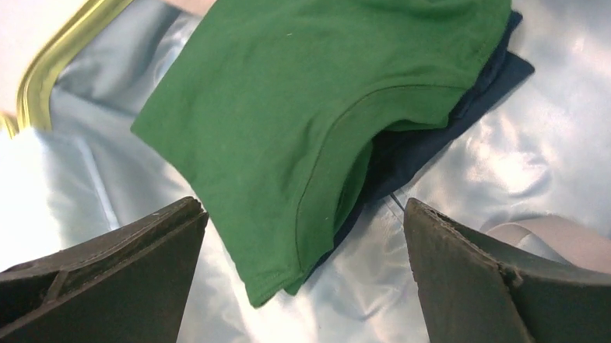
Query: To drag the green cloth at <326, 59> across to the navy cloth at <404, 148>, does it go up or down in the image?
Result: Down
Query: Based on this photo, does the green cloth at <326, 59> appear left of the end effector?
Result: No
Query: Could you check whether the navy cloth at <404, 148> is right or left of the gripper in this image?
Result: Right
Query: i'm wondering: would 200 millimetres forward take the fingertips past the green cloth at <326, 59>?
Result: Yes
